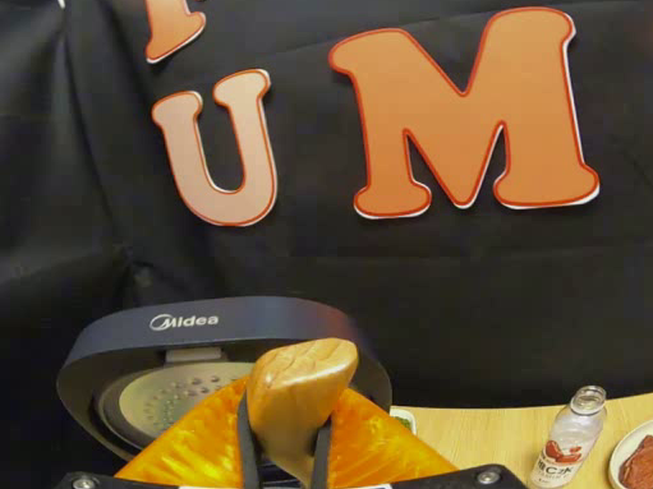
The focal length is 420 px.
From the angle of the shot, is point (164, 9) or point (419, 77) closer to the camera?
point (419, 77)

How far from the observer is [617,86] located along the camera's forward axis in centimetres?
40.8

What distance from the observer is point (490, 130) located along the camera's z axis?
1.627 ft

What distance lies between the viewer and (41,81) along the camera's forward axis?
72.0 centimetres

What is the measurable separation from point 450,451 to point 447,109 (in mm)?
539

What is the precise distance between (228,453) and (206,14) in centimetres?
77.1

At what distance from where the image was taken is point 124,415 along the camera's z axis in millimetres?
239

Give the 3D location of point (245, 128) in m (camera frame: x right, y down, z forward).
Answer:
(-0.133, -0.219, 0.650)

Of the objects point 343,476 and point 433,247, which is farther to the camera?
point 433,247

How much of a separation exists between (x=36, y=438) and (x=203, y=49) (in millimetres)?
970

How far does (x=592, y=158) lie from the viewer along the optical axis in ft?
1.497

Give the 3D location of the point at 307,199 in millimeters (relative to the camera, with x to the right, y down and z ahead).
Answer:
(-30, -80, 647)

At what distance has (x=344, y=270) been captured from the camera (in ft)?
2.163

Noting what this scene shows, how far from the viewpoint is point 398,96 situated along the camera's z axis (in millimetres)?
529

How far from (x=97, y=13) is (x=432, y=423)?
3.908 feet

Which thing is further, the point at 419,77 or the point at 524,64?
the point at 419,77

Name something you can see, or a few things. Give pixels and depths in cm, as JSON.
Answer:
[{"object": "wooden spoon", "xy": [294, 401], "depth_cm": 9.6}]

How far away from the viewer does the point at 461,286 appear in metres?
0.585
